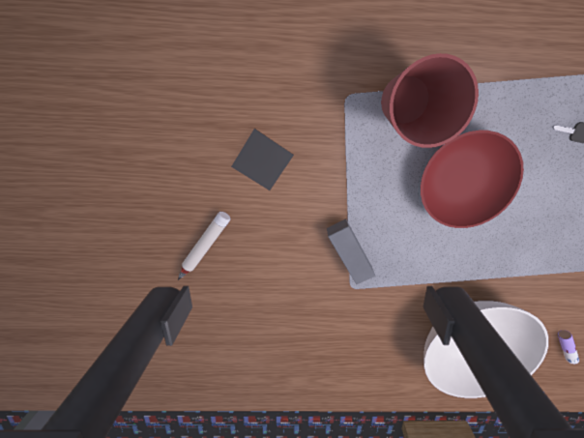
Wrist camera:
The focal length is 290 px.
Q1. What's the distance between the gripper's fingertips and the marker (centimeters)? Answer in JSON.
A1. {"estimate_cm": 31.7}

Q2. Is the key higher or lower than the gripper's aim point in the wrist camera, and by what distance (centimeters)? Answer in JSON. Positive means down.
A2. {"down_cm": -2.4}

Q3. hmm, the tile located at column 262, row 160... left of my hand or right? Answer in JSON.
A3. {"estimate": "left"}

Q4. How far to the left or right of where the gripper is pointing is the cup (centimeters)? Answer in JSON. Positive means left.
A4. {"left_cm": -14.3}

Q5. left or right of the gripper, the spot at column 446, row 217? Answer in JSON.
A5. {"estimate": "right"}

Q6. how much left or right till im lined up with the bowl located at column 472, row 179
I need it in centimeters. Answer in JSON. Use signs: + is left.
A6. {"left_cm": -21.5}

Q7. does the gripper's pointing line pass within 2cm of the spot at column 272, row 158
Answer in JSON.
A7. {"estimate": false}

Q8. Tell me whether the block located at column 350, row 251 sits left of the fingers. Answer in JSON.
A8. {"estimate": false}

